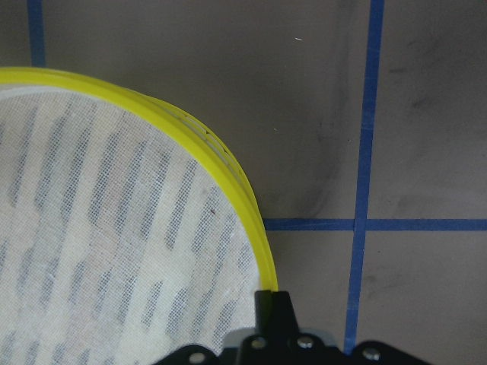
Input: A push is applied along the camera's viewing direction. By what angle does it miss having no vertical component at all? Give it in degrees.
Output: 79
